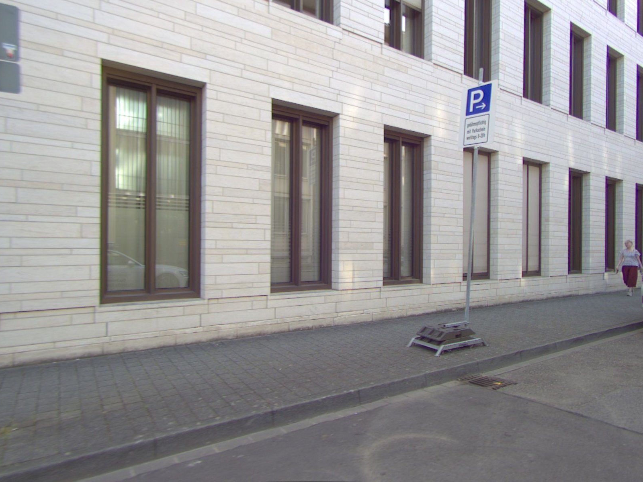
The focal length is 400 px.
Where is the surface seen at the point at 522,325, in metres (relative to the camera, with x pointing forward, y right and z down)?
(7.14, 3.58, 1.46)

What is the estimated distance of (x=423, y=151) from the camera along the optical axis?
8512 millimetres

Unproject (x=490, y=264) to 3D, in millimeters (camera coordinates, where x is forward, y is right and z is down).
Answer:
(9815, 4157, 544)

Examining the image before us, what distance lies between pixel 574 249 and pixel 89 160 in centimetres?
1340

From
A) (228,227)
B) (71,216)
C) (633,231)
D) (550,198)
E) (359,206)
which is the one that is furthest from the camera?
(633,231)

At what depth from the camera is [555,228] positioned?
37.5 feet

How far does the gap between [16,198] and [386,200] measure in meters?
6.24

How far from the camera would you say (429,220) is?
8.42m

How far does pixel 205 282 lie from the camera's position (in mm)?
5708

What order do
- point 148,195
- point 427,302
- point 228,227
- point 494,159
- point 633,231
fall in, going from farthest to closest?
1. point 633,231
2. point 494,159
3. point 427,302
4. point 228,227
5. point 148,195

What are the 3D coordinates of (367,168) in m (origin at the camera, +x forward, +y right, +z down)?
(7.41, 0.87, -1.30)

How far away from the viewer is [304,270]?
7.33 m

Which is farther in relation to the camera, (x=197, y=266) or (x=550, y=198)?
(x=550, y=198)

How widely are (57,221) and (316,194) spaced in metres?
4.27

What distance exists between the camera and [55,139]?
184 inches

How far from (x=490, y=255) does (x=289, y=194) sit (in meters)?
5.65

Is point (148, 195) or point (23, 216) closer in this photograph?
point (23, 216)

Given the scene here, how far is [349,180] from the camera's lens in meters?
7.18

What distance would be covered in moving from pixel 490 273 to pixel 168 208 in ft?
25.1

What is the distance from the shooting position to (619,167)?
544 inches

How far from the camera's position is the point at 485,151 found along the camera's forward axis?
9829mm

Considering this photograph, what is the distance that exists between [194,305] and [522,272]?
8.96m

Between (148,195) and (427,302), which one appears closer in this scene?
(148,195)
